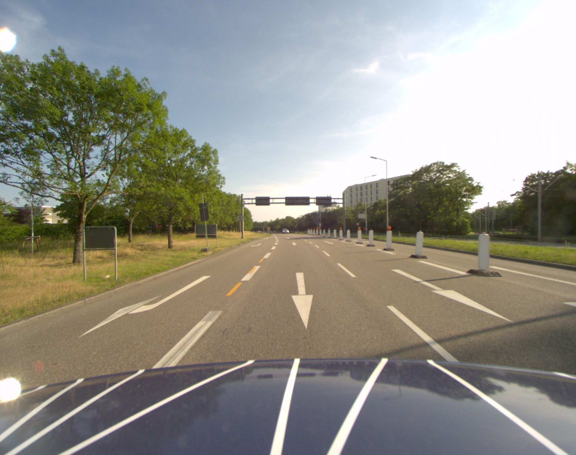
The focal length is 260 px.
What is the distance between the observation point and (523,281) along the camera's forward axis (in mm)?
6848

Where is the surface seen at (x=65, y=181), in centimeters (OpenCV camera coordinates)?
(-971, -199, 1174)

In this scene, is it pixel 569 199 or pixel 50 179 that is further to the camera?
pixel 569 199

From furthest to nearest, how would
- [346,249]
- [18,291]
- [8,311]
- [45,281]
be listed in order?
1. [346,249]
2. [45,281]
3. [18,291]
4. [8,311]

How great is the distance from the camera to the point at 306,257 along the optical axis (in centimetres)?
1406

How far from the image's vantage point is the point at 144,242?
28008 millimetres

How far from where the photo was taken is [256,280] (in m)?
8.54

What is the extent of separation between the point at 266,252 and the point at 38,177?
11789mm

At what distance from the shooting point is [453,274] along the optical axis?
8123 mm

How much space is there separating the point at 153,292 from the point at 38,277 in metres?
5.28

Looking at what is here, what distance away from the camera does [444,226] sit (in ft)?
133

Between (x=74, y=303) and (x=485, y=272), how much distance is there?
10.8m

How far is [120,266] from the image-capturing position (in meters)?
12.5

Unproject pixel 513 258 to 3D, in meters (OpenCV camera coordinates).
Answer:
(9.00, 1.24, 9.94)

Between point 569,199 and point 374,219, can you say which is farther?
point 374,219

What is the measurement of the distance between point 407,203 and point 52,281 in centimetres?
4527

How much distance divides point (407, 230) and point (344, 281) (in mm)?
51819

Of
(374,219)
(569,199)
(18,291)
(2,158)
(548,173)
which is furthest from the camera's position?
(374,219)

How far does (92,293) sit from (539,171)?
6241 centimetres

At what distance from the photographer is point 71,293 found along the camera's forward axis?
7047 millimetres

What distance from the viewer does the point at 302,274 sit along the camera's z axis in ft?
30.2

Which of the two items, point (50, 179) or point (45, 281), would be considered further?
point (50, 179)

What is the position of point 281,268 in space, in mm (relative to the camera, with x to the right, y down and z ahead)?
(-240, 1705, 10707)
